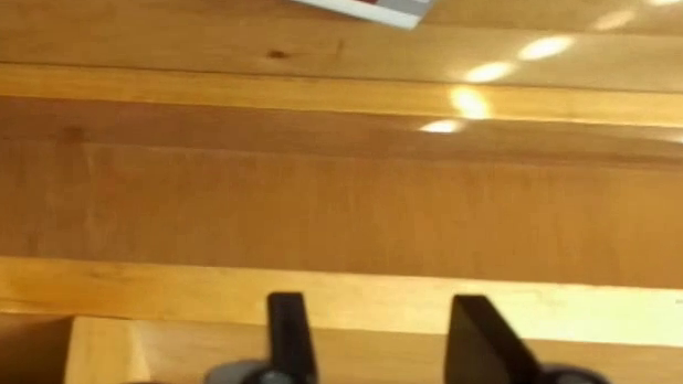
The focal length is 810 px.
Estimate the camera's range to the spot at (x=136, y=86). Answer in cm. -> 38.5 centimetres
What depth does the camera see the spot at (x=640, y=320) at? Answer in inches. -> 9.8 inches
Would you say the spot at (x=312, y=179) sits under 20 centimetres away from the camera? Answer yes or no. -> no
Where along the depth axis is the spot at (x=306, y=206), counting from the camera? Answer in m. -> 0.413 metres
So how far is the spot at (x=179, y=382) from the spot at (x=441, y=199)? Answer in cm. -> 19.0 centimetres
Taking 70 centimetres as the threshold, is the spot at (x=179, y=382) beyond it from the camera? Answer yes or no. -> no
